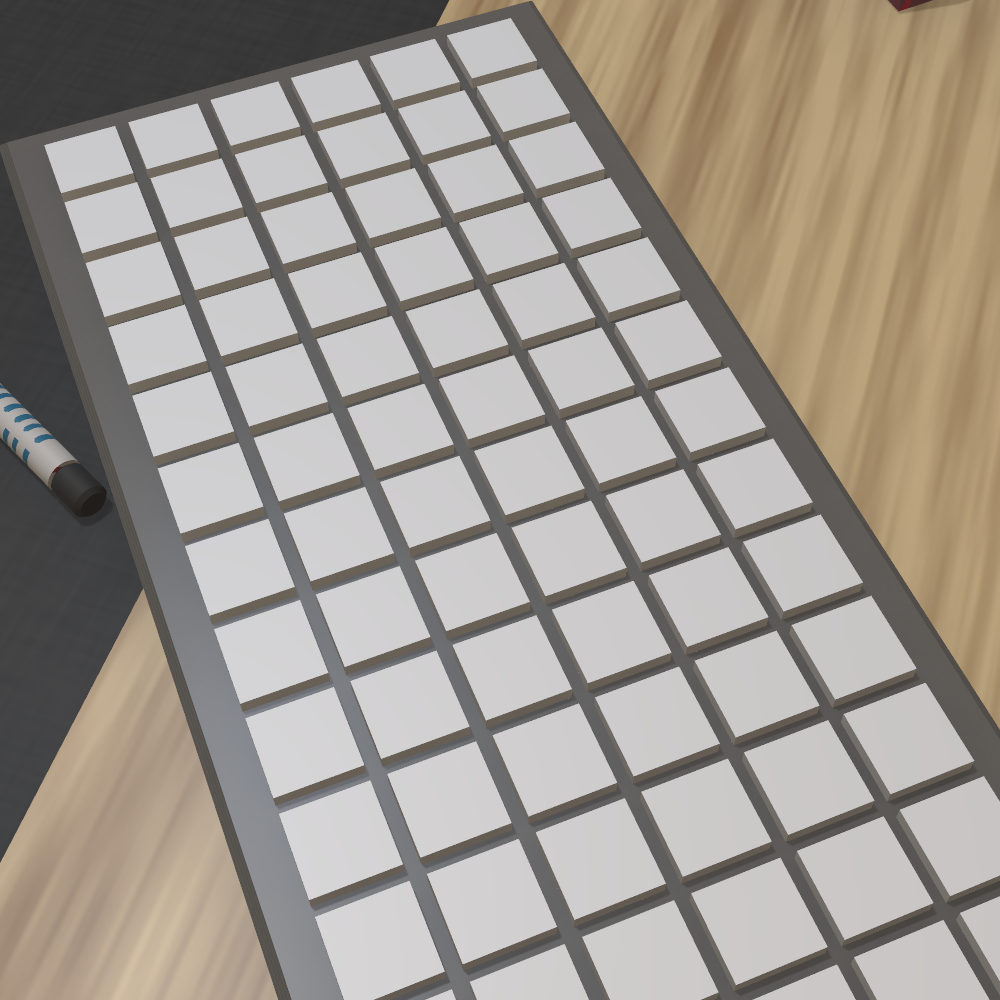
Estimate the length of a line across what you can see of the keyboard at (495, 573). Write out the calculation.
Physical span ≈ 12.9 cm
Endpoints: (173, 679), (829, 464)
Span in pixels = sqrt((829 - 173)^2 + (679 - 464)^2) = 690 px
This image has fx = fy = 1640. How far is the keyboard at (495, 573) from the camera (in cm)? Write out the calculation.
Depth = focal length * physical span / span in pixels = 1640 * 12.9 / 690 = 30.7 cm
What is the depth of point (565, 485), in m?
0.308
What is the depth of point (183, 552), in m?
0.304
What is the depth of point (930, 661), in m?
0.290
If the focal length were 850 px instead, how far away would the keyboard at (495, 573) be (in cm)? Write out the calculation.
Depth = focal length * physical span / span in pixels = 850 * 12.9 / 690 = 15.9 cm
